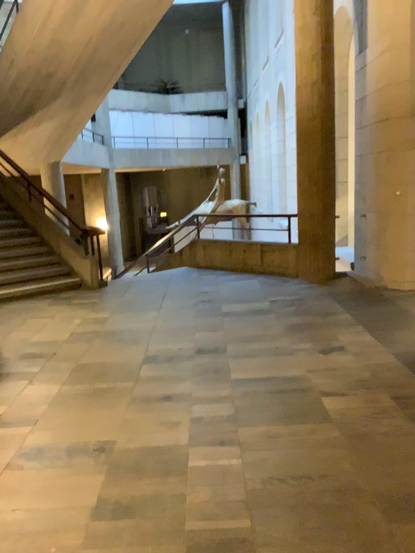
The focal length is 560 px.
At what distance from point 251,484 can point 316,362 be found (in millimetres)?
1860

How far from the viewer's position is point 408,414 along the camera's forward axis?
139 inches

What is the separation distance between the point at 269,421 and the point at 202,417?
1.47ft

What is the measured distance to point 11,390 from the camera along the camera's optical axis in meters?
4.23

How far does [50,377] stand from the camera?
14.6ft

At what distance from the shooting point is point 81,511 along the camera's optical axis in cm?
263

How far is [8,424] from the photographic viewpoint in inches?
143

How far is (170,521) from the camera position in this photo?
2520 millimetres

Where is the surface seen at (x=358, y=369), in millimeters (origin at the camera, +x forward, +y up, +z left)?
(4296, -718, -1159)

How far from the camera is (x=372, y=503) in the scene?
2598 millimetres

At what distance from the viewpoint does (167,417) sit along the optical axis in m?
3.65

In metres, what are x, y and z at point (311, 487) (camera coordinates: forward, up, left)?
(2.75, -1.05, -0.52)

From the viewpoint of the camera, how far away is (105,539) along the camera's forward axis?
94.8 inches

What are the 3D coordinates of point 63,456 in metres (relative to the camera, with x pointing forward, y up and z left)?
(3.18, -1.04, 0.83)
